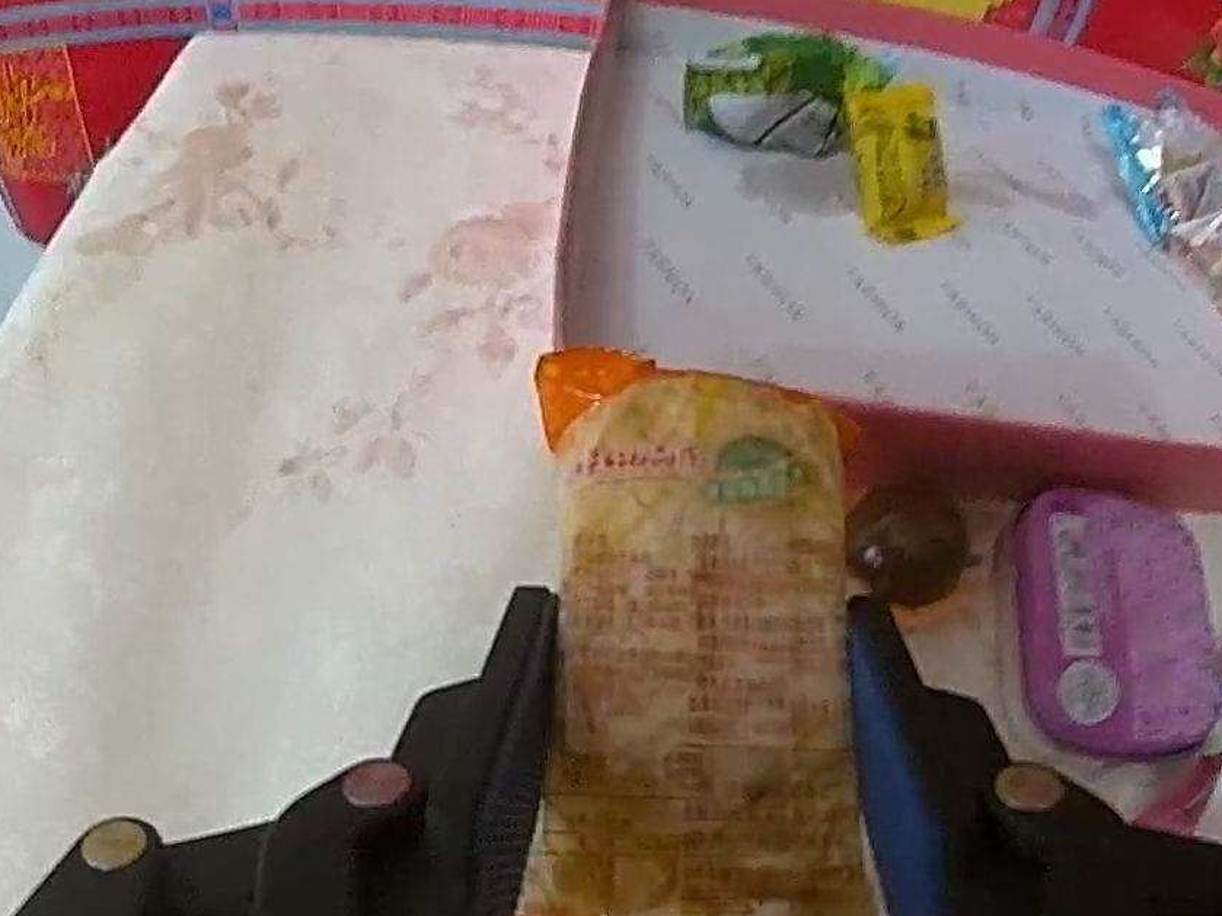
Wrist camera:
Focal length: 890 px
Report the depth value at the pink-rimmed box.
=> Roughly 22.0 centimeters.
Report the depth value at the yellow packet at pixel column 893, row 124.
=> Roughly 22.7 centimeters.
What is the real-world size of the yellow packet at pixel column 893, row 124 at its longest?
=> Roughly 4.4 centimeters.
